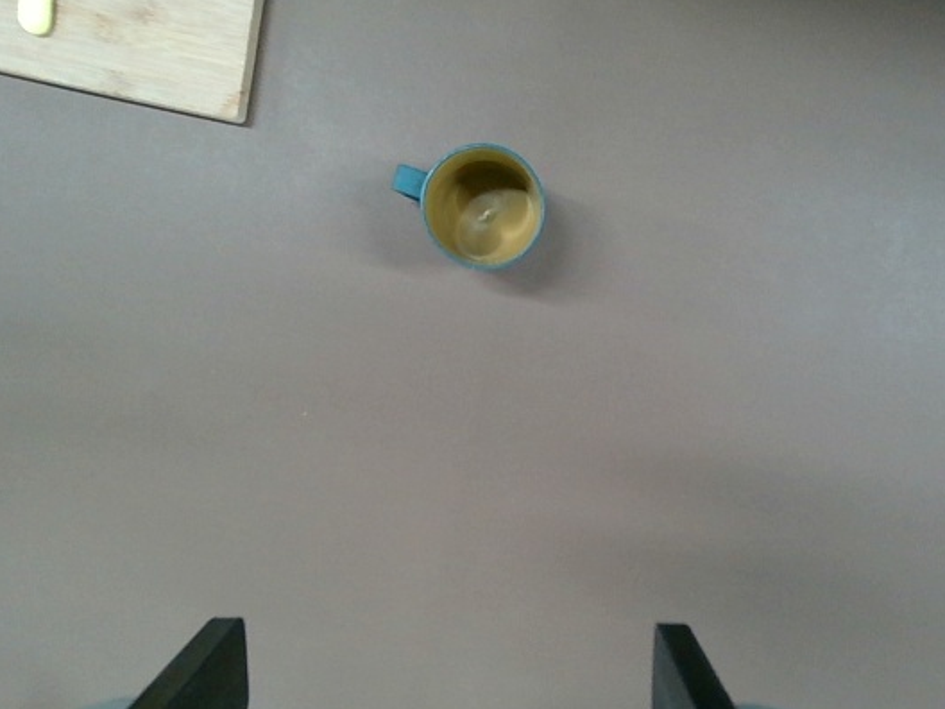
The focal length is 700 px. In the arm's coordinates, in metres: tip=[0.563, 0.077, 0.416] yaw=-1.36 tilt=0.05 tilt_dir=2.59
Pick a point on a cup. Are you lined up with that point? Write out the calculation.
Cup: at (480, 199)
Where the gripper would land: (500, 383)
Gap right in the image ≈ -0.012 m
Gap up in the image ≈ 0.144 m
Image right, in the arm's axes = (cos(yaw), sin(yaw)) = (cos(-1.36), sin(-1.36)) = (0.209, -0.978)
Image up, in the arm's axes = (-sin(yaw), cos(yaw)) = (0.978, 0.209)
Move = gap right × image right + gap up × image up = -0.012 × (0.209, -0.978) + 0.144 × (0.978, 0.209) = (0.138, 0.042) m
Goal = tip + move = (0.563, 0.077) + (0.138, 0.042) = (0.701, 0.119) m
Distance to move = √(0.138² + 0.042²) = 0.144 m
Lined up (within 0.02 m)? 0.144 ≥ 0.02, so no
